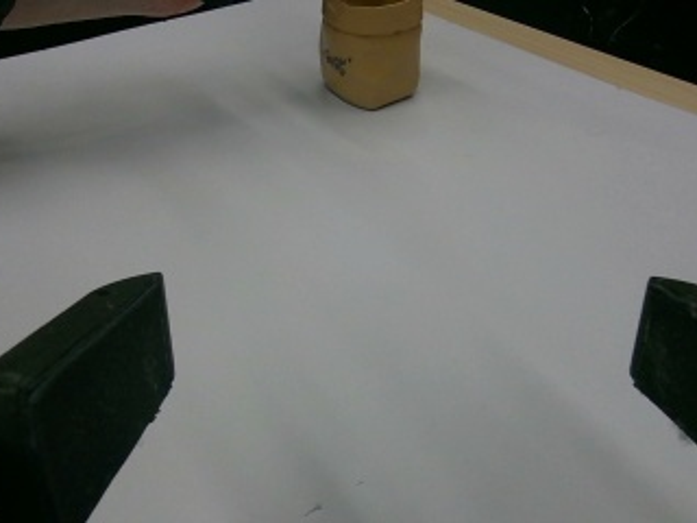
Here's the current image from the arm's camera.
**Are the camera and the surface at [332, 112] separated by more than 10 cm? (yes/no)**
Yes

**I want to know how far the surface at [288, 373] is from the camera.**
About 20.6 cm from the camera.

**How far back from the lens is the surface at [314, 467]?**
About 17.7 cm from the camera.

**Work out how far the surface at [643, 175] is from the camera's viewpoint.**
It's about 29.3 cm away.

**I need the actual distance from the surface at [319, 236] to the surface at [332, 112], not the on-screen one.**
Somewhere around 14.4 cm.

